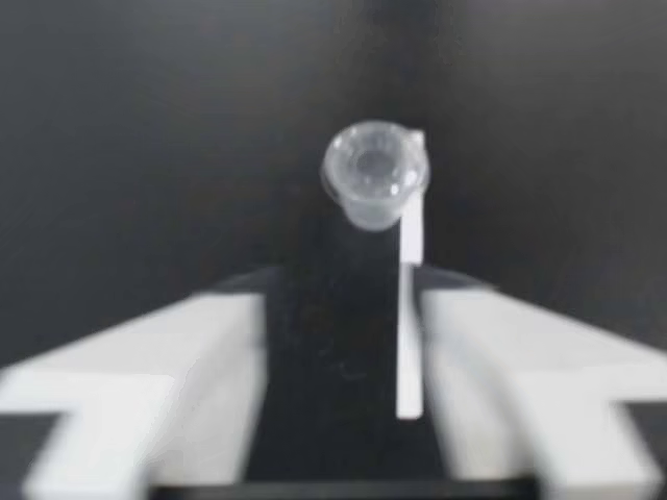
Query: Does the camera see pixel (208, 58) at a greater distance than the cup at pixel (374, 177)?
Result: Yes.
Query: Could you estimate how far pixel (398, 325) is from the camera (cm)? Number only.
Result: 27.8
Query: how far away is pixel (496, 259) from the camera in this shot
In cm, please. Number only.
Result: 29.5
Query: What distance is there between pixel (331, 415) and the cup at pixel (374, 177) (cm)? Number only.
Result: 9.8
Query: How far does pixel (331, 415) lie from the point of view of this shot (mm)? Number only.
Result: 259
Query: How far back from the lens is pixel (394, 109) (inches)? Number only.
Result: 13.4
